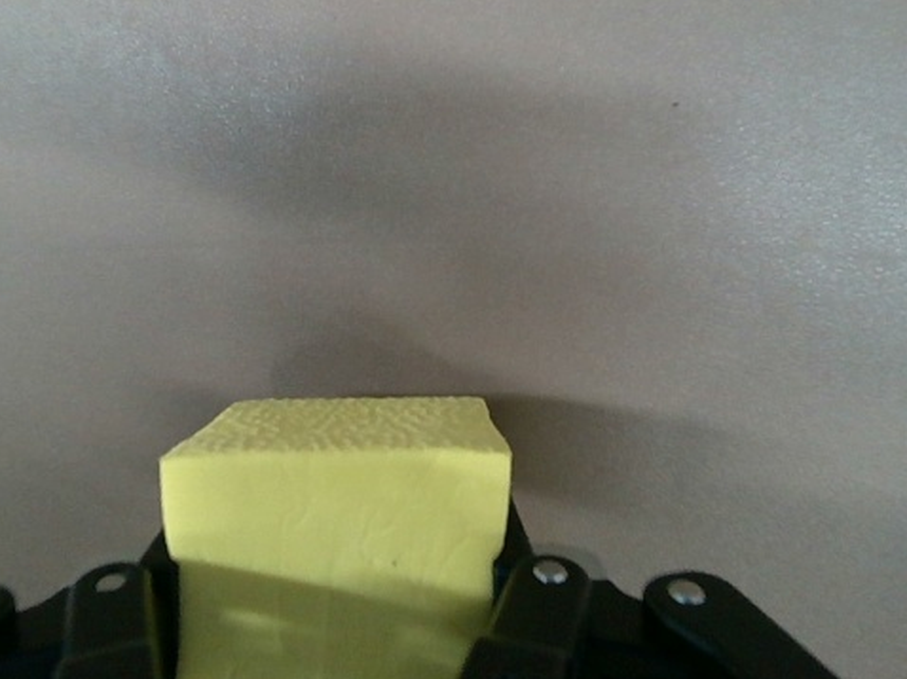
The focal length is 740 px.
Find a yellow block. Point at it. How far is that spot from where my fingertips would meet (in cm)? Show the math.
Where the fingertips would meet: at (350, 503), depth ~ 16.4 cm
Yellow block: at (333, 526), depth ~ 12.2 cm
Ahead = object depth - fingertip depth = 12.2 - 16.4 = -4.2 cm
Right of the fingertips ~ 0.0 cm
Down from the fingertips ~ -1.1 cm
Total distance = sqrt(ahead**2 + right**2 + down**2) = sqrt((-4.2)**2 + 0.0**2 + (-1.1)**2) = 4.3 cm
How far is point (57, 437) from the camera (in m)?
0.229
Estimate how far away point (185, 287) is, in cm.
21.2
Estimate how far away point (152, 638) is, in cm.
9.9
